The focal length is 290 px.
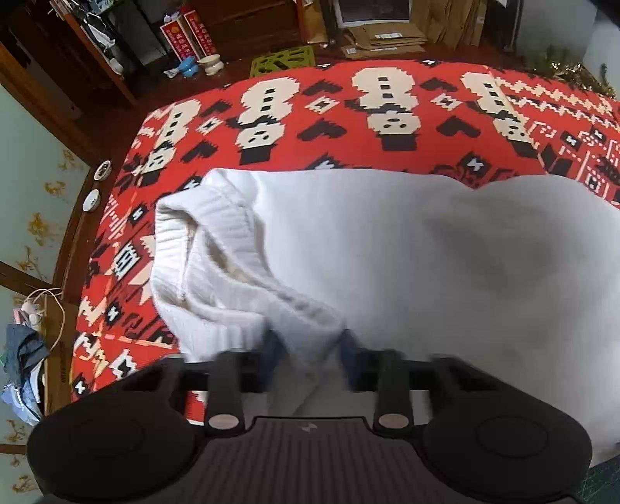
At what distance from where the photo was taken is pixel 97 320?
0.223 m

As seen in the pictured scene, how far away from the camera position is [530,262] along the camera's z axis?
13.9 centimetres

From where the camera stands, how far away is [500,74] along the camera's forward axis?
239 mm

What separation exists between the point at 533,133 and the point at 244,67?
152.5 centimetres

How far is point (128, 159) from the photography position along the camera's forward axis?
30.3cm

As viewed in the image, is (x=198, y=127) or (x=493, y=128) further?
(x=198, y=127)

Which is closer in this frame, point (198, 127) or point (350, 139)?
point (350, 139)

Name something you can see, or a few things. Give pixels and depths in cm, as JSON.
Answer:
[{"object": "red patterned blanket", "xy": [329, 116], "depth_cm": 25.2}, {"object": "green trivet", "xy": [281, 60], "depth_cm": 108.6}, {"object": "white garment", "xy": [426, 252], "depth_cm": 15.2}]

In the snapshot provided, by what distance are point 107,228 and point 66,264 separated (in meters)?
1.208

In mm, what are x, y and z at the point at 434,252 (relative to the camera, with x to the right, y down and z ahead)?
(71, -7, 151)

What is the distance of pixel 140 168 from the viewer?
288mm

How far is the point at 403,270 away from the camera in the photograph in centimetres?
15.2

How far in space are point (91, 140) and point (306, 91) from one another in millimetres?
1514

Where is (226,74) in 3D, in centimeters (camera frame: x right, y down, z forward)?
(-44.5, -104.8, 126.9)

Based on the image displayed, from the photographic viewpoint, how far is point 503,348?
0.426 feet

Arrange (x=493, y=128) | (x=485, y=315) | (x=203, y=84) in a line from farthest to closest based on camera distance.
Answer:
(x=203, y=84) > (x=493, y=128) > (x=485, y=315)

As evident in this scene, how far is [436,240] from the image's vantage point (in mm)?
152

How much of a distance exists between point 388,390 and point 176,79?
2.042m
